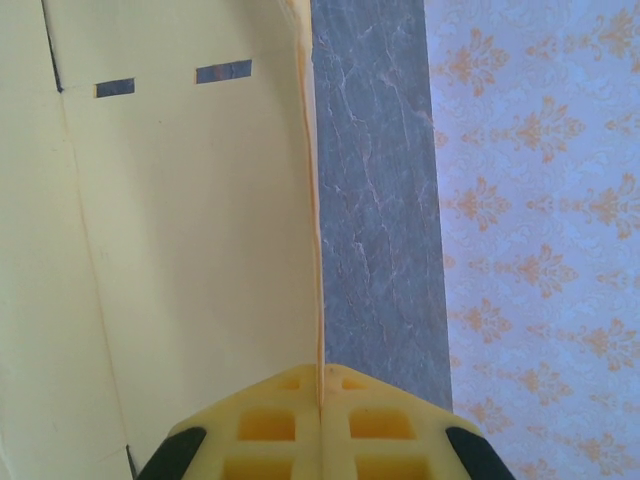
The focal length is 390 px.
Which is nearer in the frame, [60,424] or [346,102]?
[60,424]

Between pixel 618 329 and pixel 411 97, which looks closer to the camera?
pixel 411 97

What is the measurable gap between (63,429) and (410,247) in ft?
0.968

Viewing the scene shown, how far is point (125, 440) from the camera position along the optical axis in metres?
0.177

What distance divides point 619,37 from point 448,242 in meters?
0.238

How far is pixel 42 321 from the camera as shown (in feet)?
0.476

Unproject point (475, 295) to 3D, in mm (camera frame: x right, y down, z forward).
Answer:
(178, 69, 459)

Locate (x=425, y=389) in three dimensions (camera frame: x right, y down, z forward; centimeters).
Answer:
(11.2, 16.8, 42.8)

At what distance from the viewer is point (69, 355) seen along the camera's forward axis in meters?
0.155

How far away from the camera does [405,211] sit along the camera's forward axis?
360mm

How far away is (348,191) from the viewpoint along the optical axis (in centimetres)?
28.9

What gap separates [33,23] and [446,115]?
14.14 inches

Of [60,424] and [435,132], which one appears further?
[435,132]

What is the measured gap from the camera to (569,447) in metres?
0.453

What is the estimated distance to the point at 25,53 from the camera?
13.5 centimetres

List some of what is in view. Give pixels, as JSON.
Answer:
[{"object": "thin sheet", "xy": [181, 221]}]

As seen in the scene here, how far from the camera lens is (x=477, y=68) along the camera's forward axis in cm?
37.5

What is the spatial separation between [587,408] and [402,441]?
484 millimetres
